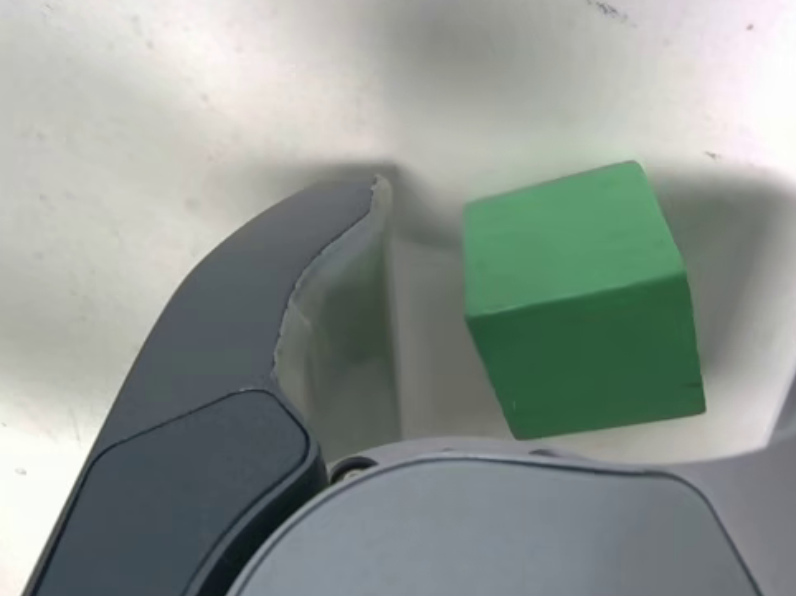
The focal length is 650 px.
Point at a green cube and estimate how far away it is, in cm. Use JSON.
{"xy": [578, 317], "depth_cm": 11.3}
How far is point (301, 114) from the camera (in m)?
0.142
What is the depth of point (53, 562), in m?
0.062
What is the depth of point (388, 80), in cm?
13.6
